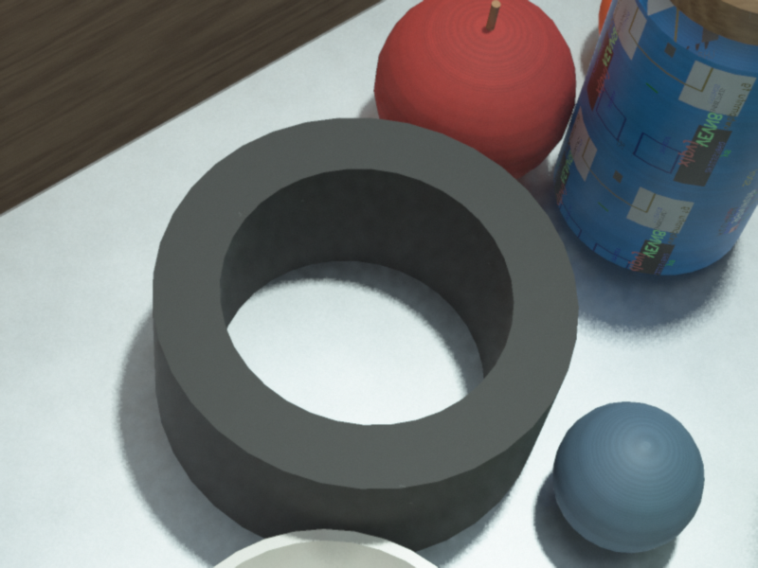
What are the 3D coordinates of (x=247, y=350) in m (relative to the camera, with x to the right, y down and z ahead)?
(-0.037, 0.019, 0.452)

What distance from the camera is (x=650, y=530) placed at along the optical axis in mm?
406

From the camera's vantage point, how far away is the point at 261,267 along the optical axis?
1.480 ft

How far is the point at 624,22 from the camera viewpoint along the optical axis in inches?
16.04

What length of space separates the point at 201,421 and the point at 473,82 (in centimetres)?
12.5

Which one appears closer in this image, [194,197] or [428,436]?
[428,436]

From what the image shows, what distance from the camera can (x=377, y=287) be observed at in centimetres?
46.7

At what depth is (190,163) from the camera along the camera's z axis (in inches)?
18.97

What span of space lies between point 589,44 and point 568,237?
3.01 inches

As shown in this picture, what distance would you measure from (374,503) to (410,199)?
9.1 cm

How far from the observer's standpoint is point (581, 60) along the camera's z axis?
51.8 cm

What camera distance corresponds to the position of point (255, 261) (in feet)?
1.460

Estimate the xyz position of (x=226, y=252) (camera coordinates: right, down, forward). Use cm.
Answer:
(-3.9, -0.8, 41.2)

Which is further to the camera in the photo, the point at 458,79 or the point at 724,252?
the point at 724,252

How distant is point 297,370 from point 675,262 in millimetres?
115

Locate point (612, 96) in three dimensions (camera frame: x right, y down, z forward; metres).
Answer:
(0.062, -0.050, 0.425)

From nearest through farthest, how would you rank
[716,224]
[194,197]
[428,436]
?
[428,436]
[194,197]
[716,224]

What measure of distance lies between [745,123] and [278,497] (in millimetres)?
152

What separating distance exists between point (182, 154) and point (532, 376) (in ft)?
0.466

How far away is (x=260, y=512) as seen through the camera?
41.0 cm

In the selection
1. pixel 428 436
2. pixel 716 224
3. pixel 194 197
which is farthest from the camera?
pixel 716 224

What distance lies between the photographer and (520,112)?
0.447 m

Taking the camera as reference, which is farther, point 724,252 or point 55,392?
point 724,252
